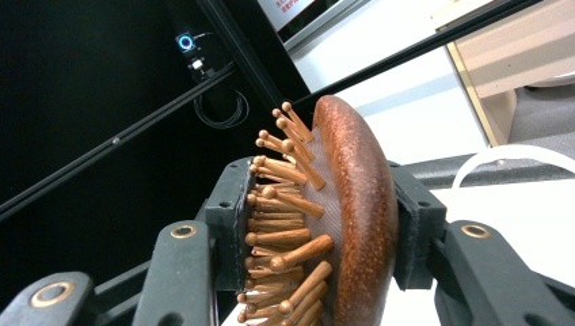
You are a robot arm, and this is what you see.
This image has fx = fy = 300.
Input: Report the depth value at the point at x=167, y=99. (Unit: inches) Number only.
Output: 51.3
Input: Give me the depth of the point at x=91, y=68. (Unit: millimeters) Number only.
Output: 1127
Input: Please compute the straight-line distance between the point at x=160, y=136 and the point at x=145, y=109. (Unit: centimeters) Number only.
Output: 12.7
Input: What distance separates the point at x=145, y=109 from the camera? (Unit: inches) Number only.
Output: 48.6
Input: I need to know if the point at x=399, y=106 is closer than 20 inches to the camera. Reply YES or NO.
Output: NO
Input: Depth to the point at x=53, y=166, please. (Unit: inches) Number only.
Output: 40.0
